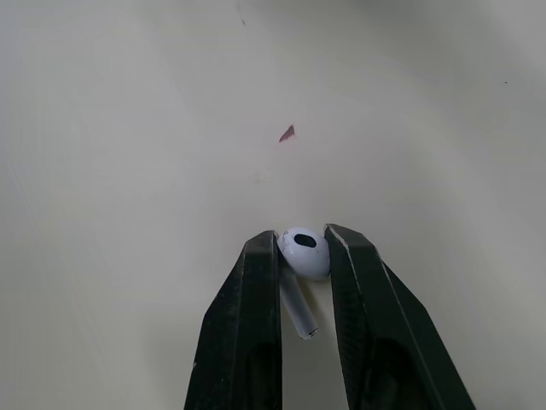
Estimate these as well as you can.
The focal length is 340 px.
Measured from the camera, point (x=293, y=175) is 10.9cm away.
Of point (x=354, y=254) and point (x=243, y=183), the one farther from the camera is point (x=243, y=183).
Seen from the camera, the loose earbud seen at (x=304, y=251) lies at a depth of 9.2cm.
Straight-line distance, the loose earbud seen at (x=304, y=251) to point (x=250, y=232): 2.0cm.
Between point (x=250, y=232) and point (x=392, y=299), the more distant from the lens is point (x=250, y=232).
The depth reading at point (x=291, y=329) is 9.4cm.
